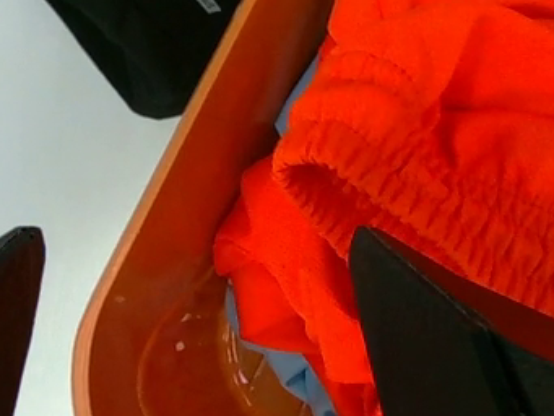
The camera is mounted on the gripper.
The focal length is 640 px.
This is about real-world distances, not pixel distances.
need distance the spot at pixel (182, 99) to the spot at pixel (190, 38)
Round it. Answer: Roughly 5 cm
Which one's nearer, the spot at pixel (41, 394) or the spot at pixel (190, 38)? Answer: The spot at pixel (190, 38)
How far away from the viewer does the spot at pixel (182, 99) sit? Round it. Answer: Roughly 41 cm
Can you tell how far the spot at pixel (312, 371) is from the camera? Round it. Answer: Roughly 34 cm
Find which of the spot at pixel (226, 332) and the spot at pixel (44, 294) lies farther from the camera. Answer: The spot at pixel (44, 294)
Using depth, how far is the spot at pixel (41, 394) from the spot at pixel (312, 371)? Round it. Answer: Roughly 21 cm
